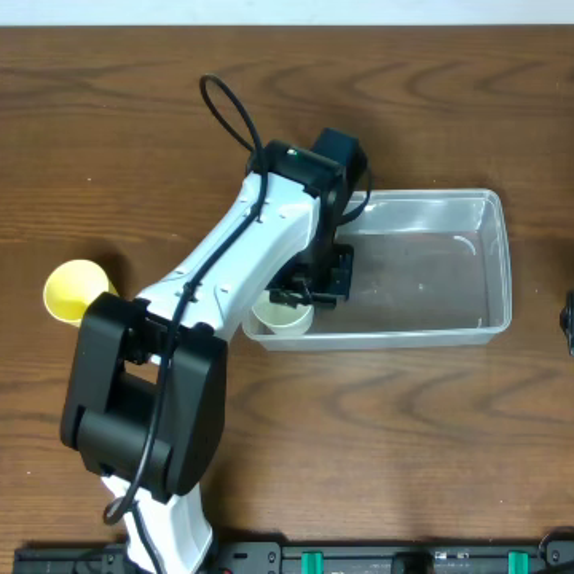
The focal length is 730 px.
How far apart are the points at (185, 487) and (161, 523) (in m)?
0.092
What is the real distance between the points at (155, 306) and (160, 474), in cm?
11.1
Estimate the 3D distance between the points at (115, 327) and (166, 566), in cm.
27.7
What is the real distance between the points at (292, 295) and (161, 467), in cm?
31.7
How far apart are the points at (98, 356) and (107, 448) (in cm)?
6.6
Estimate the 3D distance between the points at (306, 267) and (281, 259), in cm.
14.5
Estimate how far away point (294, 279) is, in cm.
75.0
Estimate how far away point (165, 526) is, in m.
0.572
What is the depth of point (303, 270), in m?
0.728
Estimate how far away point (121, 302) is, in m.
0.474
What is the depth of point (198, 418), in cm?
46.7
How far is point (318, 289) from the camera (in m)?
0.770
